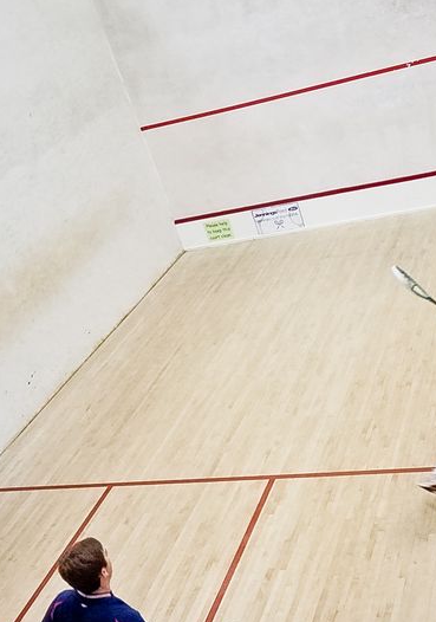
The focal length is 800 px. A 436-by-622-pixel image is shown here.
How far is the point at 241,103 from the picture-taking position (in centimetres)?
634

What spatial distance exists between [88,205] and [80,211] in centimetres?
10

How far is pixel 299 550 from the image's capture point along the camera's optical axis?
328 centimetres

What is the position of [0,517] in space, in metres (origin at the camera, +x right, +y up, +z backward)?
(-1.17, -1.12, -4.38)

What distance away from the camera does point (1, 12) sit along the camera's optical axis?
552cm

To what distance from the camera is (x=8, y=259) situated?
17.4ft

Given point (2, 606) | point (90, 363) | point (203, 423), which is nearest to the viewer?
point (2, 606)

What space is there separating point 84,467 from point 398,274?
218 centimetres

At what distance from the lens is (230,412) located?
449 centimetres

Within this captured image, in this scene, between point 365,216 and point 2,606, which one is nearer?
point 2,606

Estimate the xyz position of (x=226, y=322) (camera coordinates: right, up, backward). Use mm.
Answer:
(62, -82, -5539)

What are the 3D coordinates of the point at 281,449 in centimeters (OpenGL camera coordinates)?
(32, -71, -399)

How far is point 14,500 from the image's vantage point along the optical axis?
4.49 metres

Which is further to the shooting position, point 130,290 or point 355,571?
point 130,290

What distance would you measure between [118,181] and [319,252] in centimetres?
166

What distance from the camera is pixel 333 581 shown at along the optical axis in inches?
120

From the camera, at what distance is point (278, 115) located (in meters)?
6.27

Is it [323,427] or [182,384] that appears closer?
[323,427]

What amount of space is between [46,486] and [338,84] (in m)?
3.58

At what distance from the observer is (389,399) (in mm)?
4057

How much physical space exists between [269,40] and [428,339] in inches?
110

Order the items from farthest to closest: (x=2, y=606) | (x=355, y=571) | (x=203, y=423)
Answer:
(x=203, y=423) → (x=2, y=606) → (x=355, y=571)

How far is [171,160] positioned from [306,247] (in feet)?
4.63
